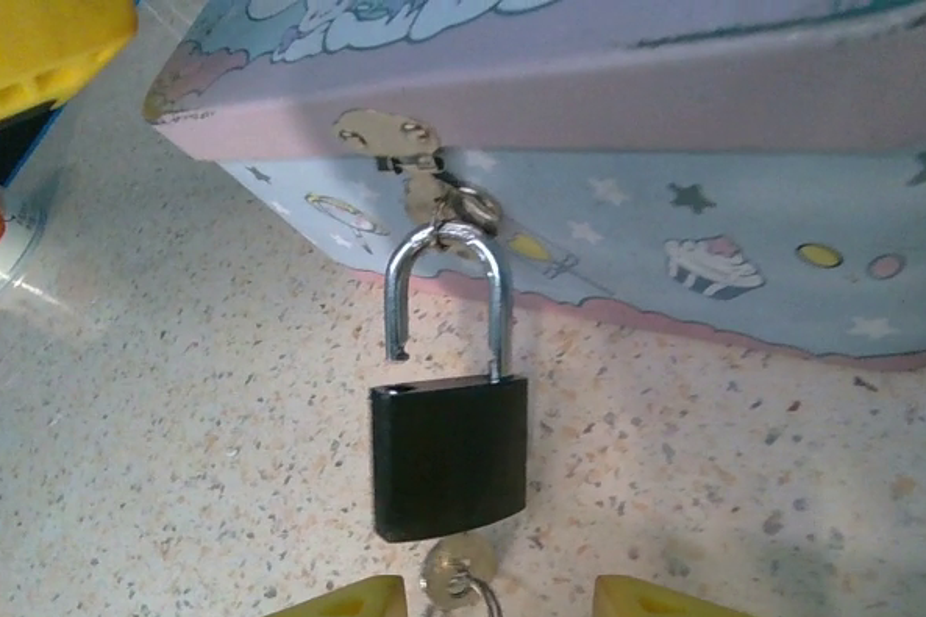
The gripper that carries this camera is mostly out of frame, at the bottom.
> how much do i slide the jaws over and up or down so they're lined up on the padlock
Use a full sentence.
To line the gripper up with the padlock, it should move 9 mm left and 13 mm up.
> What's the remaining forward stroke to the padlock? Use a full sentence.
For the fingertips to be even with the padlock, the arm must advance 29 mm.
